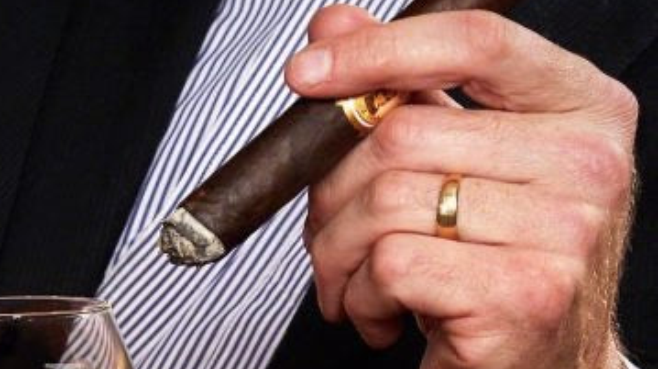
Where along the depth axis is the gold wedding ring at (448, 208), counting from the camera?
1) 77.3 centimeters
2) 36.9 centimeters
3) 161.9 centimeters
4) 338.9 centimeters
1) 77.3 centimeters
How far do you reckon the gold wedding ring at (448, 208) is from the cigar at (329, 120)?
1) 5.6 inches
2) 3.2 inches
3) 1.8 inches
3) 1.8 inches
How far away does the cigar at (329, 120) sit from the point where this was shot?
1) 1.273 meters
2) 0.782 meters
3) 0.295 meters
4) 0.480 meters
2) 0.782 meters
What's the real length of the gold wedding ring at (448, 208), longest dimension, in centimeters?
1.9 centimeters
